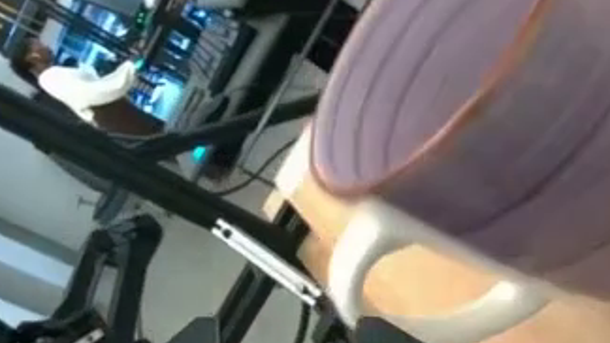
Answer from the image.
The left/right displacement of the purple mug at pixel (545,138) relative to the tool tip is 50 millimetres right.
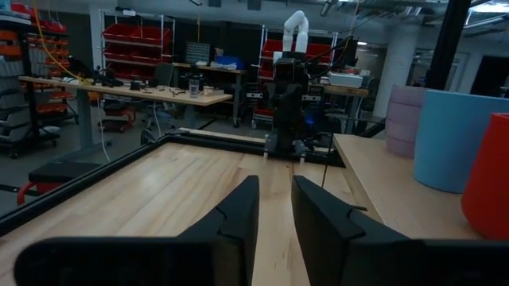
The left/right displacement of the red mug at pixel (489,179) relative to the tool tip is 161 millimetres right.
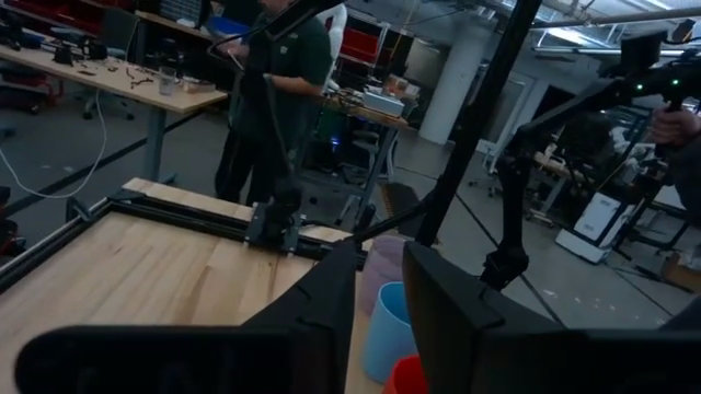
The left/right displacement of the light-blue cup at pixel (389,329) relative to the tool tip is 28 millimetres right.
